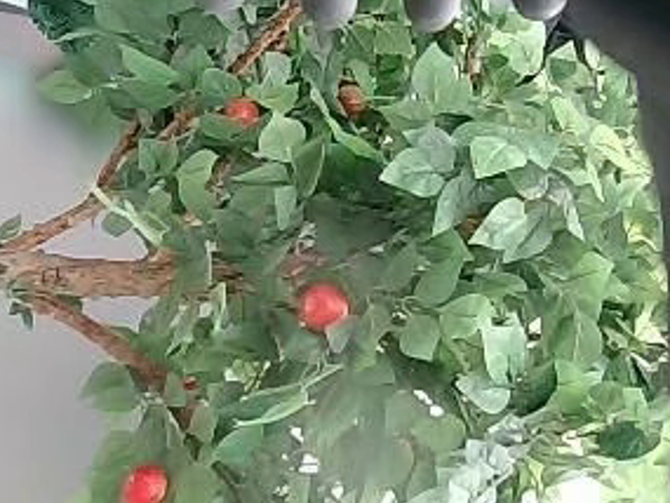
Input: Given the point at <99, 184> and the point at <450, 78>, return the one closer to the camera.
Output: The point at <450, 78>
